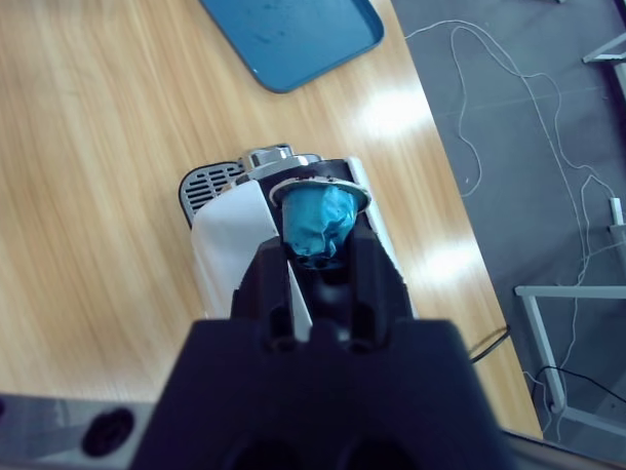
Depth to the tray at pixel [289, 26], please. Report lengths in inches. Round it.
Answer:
about 16 inches
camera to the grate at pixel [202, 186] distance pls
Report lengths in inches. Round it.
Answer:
about 12 inches
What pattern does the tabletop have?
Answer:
light wood grain
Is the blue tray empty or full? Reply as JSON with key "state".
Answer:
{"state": "empty"}
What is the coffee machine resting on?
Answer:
a wooden table
